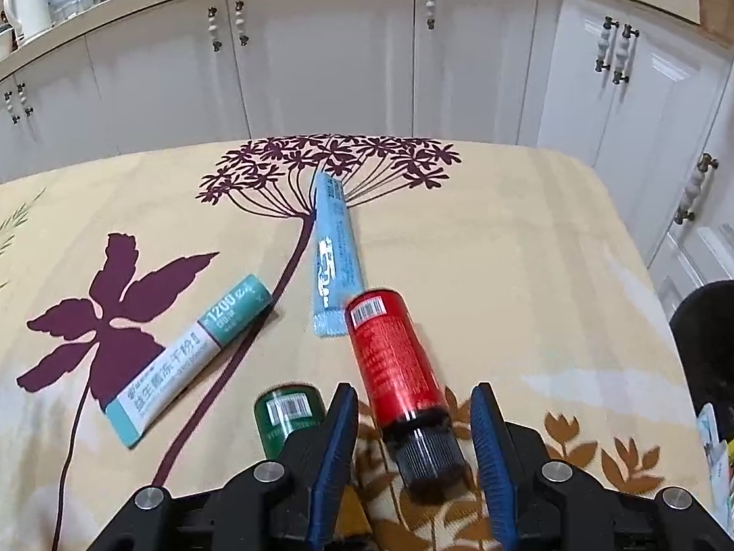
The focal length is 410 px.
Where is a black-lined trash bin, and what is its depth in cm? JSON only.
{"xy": [730, 317], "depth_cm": 29.7}
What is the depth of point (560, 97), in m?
0.865
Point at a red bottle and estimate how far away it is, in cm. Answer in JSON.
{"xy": [408, 406], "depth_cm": 11.9}
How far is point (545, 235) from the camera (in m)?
0.202
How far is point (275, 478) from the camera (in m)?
0.073
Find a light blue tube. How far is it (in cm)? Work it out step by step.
Location: (335, 282)
Edge pixels: (315, 254), (357, 254)
Apparent size = 357 - 315 = 42 px
Actual size ~ 1.9 cm
Depth = focal length * actual size / apparent size = 410 * 1.9 / 42 = 18.5 cm
